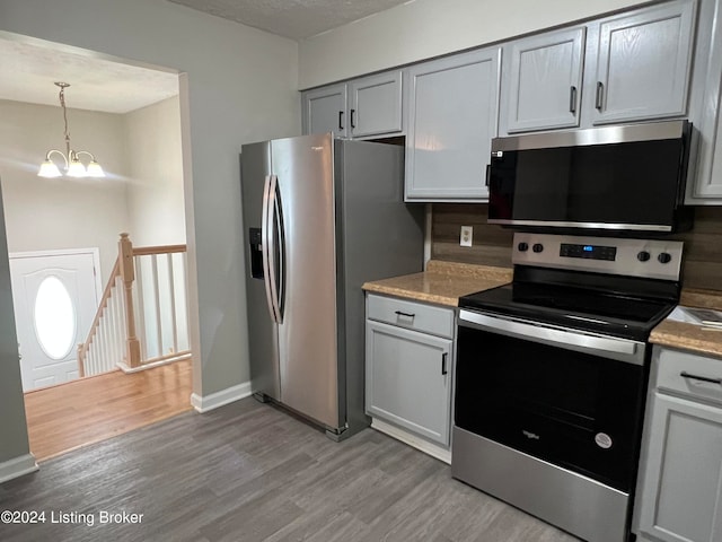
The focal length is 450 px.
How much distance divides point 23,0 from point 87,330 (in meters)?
4.41

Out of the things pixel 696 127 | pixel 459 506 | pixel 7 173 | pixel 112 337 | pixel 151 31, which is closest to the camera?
pixel 696 127

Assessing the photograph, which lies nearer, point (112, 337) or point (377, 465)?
point (377, 465)

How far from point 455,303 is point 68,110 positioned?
5.15 metres

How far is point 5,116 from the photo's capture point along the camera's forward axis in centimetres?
466

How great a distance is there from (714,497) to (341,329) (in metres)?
1.66

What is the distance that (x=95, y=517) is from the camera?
75.1 inches

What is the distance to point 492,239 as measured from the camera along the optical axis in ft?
8.38

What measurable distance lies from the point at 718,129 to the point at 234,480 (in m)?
2.52

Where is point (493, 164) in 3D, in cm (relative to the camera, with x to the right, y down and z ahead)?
(63, -51, 211)

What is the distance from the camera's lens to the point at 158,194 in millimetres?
5012

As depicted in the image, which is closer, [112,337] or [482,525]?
[482,525]

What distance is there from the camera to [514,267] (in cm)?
240

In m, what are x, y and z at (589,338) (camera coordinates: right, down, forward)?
(0.84, 0.25, 1.64)

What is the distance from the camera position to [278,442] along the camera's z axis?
2506 millimetres

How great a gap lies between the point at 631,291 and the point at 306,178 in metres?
1.67

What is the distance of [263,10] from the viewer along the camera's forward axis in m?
2.56

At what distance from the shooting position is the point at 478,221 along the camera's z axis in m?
2.60

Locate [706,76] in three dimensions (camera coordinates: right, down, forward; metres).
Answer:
(1.27, -0.71, 1.63)

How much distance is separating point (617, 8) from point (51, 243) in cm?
570

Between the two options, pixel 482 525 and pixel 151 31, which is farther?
pixel 151 31

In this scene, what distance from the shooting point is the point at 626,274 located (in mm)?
2021

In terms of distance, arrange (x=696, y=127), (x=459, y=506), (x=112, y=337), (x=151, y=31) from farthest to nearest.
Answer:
(x=112, y=337), (x=151, y=31), (x=459, y=506), (x=696, y=127)
